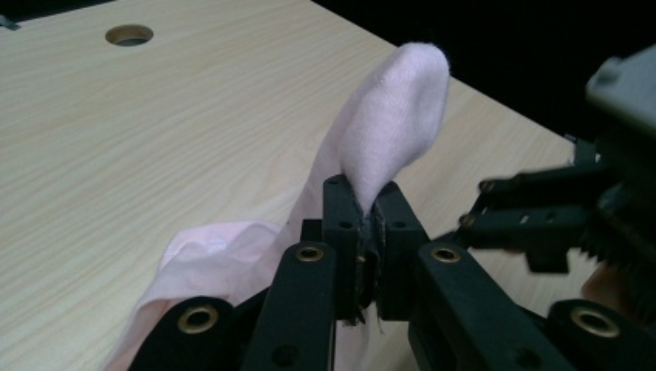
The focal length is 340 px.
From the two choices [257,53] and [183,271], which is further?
[257,53]

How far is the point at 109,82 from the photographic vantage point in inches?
12.80

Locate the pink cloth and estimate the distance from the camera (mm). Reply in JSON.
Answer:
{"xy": [387, 122], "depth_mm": 100}

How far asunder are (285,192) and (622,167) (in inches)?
8.11

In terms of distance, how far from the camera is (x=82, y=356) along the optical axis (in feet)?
0.597

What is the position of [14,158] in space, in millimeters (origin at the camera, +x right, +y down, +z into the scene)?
(-241, -21, 256)

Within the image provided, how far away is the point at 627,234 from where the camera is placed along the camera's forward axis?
0.119 m

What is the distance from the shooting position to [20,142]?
265 millimetres

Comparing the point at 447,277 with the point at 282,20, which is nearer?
the point at 447,277

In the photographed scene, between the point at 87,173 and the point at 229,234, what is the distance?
12.6 centimetres

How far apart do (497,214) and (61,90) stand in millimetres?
375

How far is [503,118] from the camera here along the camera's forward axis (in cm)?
37.7

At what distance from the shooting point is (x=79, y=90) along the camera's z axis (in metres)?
0.312

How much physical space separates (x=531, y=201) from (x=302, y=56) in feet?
1.055

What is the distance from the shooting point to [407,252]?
82 mm

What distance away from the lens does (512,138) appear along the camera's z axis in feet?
1.169

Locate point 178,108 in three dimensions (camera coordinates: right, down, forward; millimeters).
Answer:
(-141, -72, 315)

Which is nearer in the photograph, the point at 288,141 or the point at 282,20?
the point at 288,141
